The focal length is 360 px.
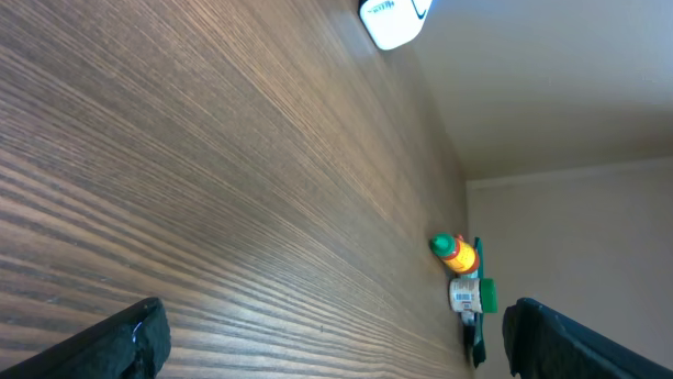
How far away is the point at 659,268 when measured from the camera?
2.643 feet

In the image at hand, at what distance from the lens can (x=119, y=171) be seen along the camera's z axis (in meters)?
0.165

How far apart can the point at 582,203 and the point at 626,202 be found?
95 millimetres

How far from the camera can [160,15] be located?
0.640 feet

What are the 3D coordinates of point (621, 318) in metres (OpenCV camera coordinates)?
(0.654, 0.294, 0.797)

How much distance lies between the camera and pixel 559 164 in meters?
0.956

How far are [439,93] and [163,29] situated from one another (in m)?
0.674

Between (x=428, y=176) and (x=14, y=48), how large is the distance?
61.7cm

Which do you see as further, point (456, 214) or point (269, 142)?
point (456, 214)

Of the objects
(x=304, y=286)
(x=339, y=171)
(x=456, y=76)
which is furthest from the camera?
(x=456, y=76)

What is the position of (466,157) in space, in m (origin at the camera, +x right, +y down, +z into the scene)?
(0.353, -0.087, 0.967)

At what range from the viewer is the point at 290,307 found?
26.5 centimetres

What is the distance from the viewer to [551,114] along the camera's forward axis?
0.794m

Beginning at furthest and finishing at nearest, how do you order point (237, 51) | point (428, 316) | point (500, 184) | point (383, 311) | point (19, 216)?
point (500, 184) → point (428, 316) → point (383, 311) → point (237, 51) → point (19, 216)

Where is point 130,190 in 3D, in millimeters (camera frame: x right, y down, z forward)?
(-98, 1, 169)

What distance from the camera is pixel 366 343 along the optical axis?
368 millimetres

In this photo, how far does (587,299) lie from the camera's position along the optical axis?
2.750ft

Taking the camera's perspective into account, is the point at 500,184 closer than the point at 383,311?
No

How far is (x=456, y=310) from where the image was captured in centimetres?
71.9

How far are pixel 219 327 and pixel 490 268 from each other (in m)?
0.910

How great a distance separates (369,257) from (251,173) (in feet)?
0.653

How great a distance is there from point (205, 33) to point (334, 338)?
0.853 feet

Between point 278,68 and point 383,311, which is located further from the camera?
point 383,311
